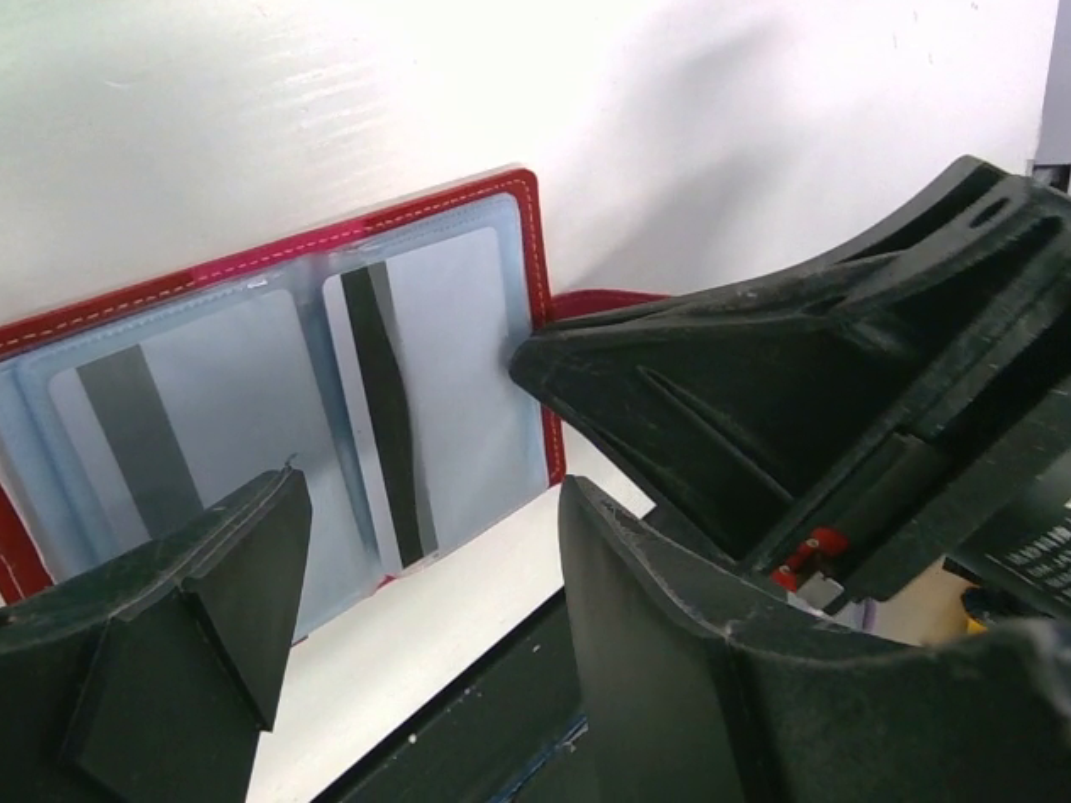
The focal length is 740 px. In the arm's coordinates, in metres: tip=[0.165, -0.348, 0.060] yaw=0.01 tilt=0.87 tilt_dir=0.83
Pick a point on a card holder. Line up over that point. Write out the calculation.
Card holder: at (310, 354)
Going straight down, the gripper lands at: (327, 431)
Offset right in the picture ≈ -0.003 m
Offset up in the picture ≈ 0.020 m
Picture right, in the arm's axes = (cos(yaw), sin(yaw)) = (cos(0.01), sin(0.01)) = (1.000, 0.010)
Picture up, in the arm's axes = (-sin(yaw), cos(yaw)) = (-0.010, 1.000)
Move = offset right × picture right + offset up × picture up = -0.003 × (1.000, 0.010) + 0.020 × (-0.010, 1.000) = (-0.003, 0.020) m
Goal = tip + move = (0.165, -0.348) + (-0.003, 0.020) = (0.162, -0.328) m
Distance to move = √((-0.003)² + 0.020²) = 0.02022 m
Lined up to begin with (within 0.02 m)? 0.02022 ≥ 0.02, so no
